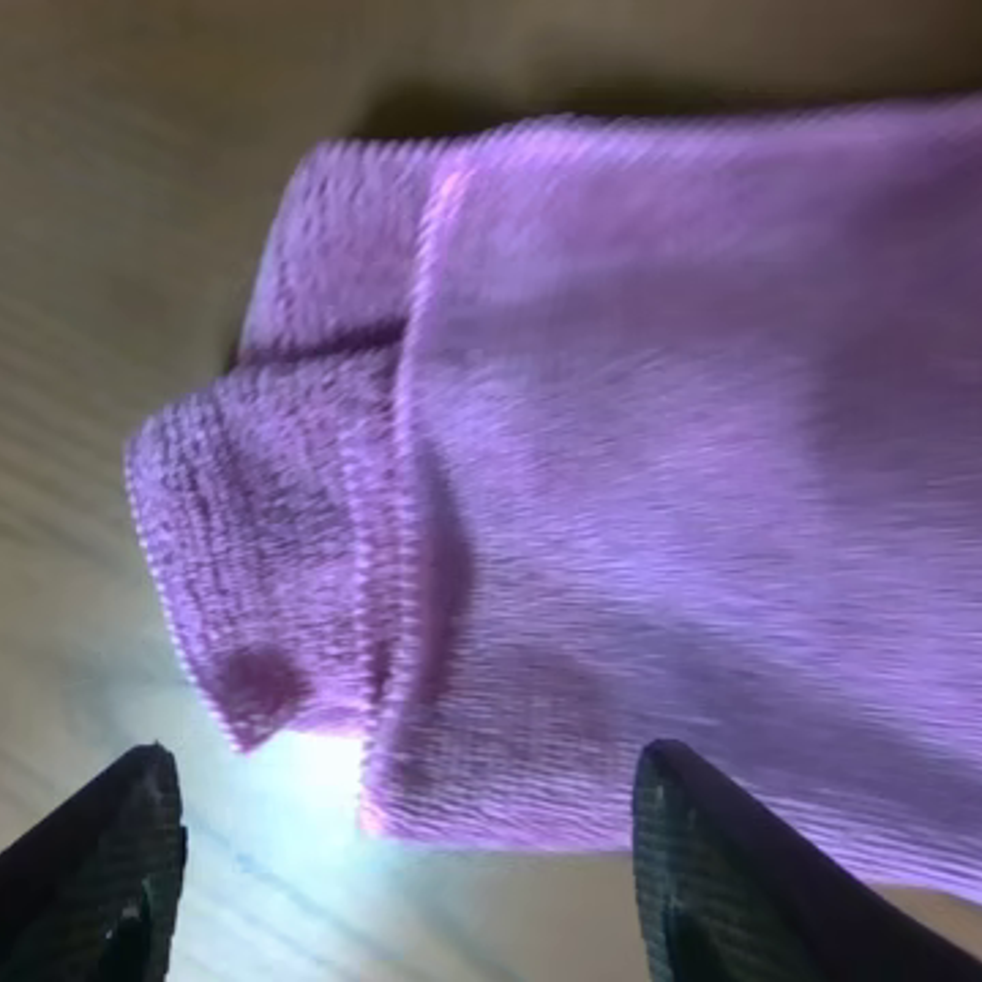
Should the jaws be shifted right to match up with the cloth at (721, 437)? yep
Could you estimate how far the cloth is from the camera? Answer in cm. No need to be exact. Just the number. 15
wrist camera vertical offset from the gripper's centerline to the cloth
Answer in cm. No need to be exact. 2 up
